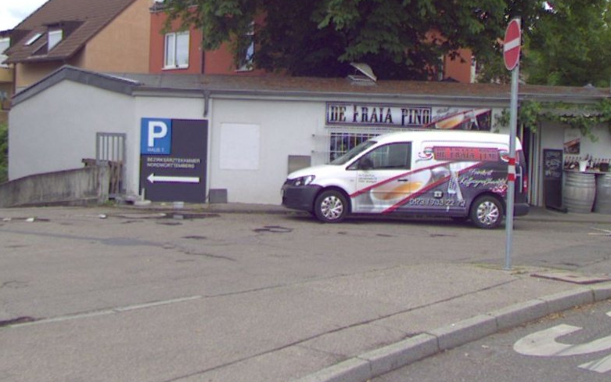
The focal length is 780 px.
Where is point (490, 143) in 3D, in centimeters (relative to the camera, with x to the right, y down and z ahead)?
(350, -89, 1532)

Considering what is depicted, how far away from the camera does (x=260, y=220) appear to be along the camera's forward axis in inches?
568

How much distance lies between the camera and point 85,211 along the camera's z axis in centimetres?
1493

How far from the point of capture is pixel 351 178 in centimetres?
1485

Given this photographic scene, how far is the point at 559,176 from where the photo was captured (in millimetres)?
19578

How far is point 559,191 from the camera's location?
19525mm

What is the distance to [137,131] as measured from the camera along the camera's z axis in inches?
669

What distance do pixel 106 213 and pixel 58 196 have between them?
11.6ft

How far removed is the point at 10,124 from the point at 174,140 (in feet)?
21.5

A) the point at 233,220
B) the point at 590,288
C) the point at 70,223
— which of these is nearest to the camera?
the point at 590,288

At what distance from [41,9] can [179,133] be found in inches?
1307

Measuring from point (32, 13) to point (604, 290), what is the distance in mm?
44185

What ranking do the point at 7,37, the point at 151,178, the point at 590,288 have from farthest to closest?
the point at 7,37
the point at 151,178
the point at 590,288

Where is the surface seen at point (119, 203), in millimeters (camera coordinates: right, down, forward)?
(-4026, 258, 16518)

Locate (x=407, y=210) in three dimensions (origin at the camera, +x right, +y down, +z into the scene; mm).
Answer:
(1897, 333, 15026)

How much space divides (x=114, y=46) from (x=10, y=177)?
18.9 m

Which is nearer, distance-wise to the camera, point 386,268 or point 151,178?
point 386,268

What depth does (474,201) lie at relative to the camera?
600 inches

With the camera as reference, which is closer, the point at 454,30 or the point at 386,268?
the point at 386,268

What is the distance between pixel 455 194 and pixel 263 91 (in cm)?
483

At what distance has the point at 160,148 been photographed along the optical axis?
17.0 metres

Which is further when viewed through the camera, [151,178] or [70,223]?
[151,178]

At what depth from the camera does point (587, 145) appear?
64.8ft
